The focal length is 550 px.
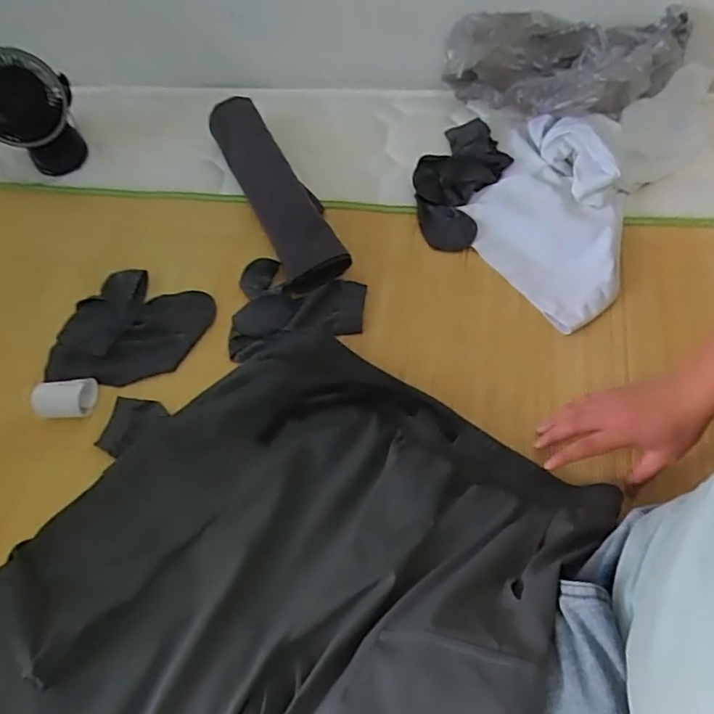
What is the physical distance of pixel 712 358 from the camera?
52.0 cm

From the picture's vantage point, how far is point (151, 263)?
31.14 inches

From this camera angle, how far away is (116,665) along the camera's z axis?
0.52 m

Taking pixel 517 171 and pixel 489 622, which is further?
pixel 517 171

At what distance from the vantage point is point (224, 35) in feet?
2.83

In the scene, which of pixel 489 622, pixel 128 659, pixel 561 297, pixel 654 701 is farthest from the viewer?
pixel 561 297

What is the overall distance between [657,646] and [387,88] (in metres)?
0.96

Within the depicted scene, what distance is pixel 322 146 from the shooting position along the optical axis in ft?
2.99

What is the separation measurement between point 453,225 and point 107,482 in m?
0.56

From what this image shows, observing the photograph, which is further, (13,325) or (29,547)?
(13,325)

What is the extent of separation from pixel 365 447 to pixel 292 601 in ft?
0.56

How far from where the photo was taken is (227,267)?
0.81 metres

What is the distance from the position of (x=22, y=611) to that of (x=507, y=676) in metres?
0.46

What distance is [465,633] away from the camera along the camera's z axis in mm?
418

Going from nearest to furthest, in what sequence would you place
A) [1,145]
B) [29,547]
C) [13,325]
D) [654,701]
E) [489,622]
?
1. [654,701]
2. [489,622]
3. [29,547]
4. [13,325]
5. [1,145]

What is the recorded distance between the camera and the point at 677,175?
83.3cm

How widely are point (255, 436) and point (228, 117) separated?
1.765 ft

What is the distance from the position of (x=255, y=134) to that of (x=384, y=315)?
392mm

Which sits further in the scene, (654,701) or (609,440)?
(609,440)

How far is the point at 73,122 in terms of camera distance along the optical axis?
967 mm

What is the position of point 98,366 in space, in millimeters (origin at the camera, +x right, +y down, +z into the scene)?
(-337, 12, 717)

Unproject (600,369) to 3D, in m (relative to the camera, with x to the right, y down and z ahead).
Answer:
(0.296, 0.015, 0.669)

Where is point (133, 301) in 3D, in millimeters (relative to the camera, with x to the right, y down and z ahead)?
(-306, -76, 752)
